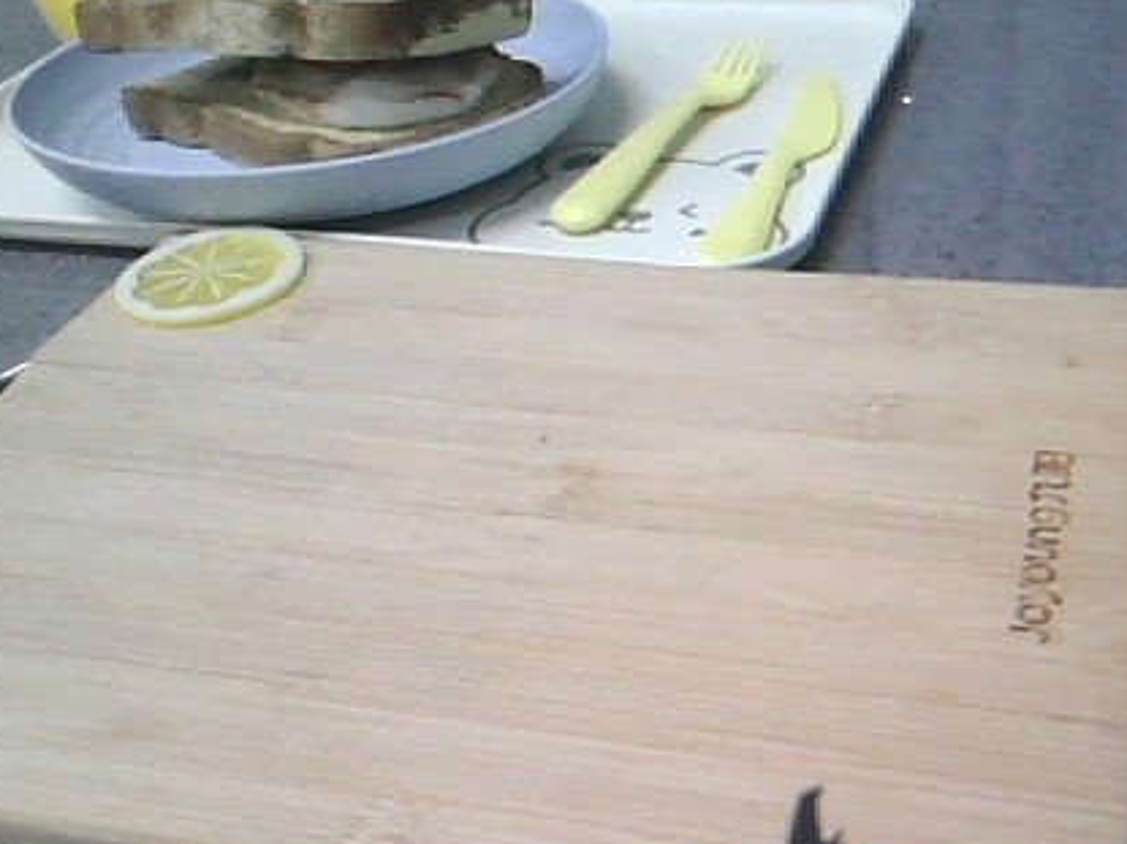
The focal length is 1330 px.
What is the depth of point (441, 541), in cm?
32.8
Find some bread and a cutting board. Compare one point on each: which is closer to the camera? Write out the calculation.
Bread: pixel (319, 14), depth ≈ 44.7 cm
Cutting board: pixel (452, 595), depth ≈ 31.4 cm
Comparison: 31.4 < 44.7
Answer: cutting board
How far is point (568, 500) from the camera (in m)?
0.338
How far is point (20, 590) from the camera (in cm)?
32.4
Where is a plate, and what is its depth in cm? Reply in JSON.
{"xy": [66, 107], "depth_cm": 52.9}
